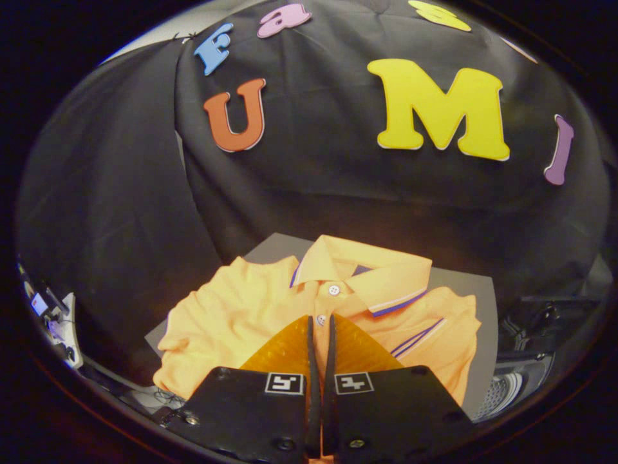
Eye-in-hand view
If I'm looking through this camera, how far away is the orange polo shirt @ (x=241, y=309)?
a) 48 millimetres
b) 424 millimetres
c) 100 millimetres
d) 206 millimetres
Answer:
d) 206 millimetres
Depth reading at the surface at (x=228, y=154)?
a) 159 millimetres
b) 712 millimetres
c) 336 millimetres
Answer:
b) 712 millimetres
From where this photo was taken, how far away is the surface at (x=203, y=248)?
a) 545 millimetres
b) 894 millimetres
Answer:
b) 894 millimetres
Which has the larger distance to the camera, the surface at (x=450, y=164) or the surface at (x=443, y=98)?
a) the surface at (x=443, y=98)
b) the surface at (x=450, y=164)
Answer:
b) the surface at (x=450, y=164)
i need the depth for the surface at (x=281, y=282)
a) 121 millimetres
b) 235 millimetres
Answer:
b) 235 millimetres
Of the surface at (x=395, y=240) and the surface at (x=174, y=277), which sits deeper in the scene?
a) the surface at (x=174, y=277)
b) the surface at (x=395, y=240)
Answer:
a) the surface at (x=174, y=277)
